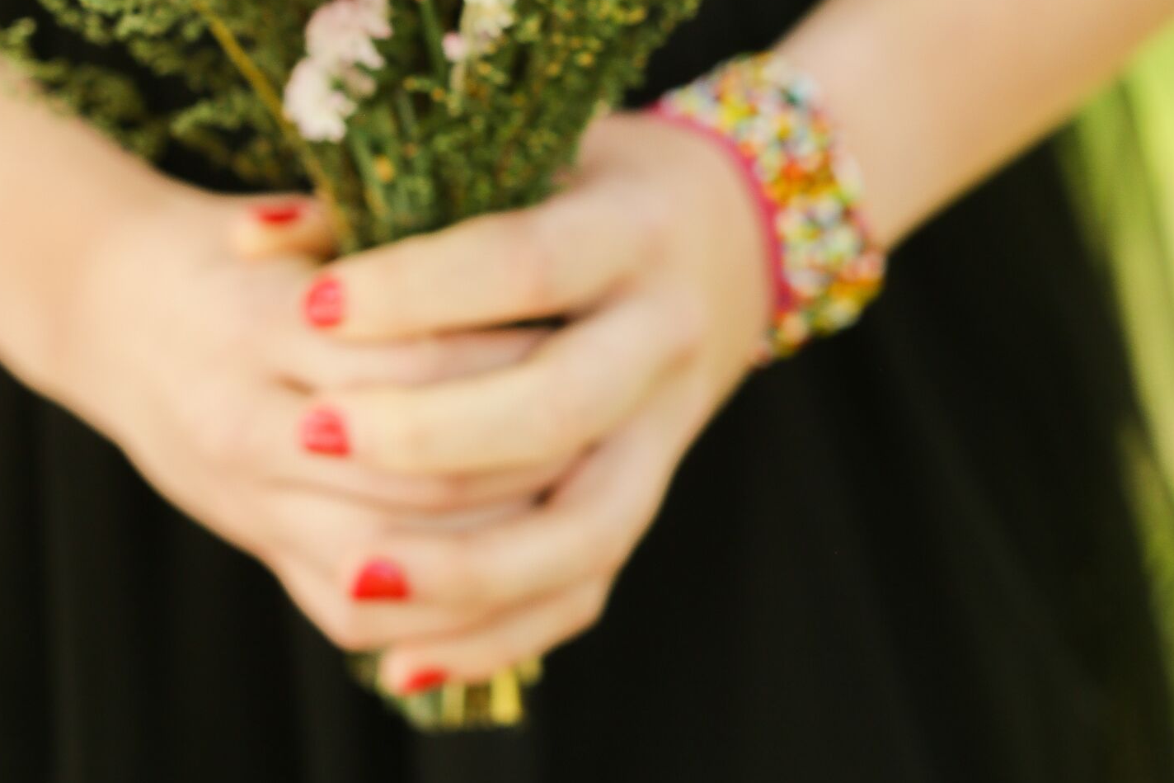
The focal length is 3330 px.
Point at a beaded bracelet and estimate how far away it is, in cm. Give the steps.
Location: (790, 193)
Opposite edges: (735, 59), (844, 327)
Size in pixels = √((844 - 735)² + (327 - 59)²) = 289 px
Physical size ≈ 7.1 cm
Depth = focal length · physical size / size in pixels = 3330 · 7.1 / 289 = 81.8 cm
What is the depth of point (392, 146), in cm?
74.3
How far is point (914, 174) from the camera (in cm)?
83.7
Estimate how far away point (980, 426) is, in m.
0.94
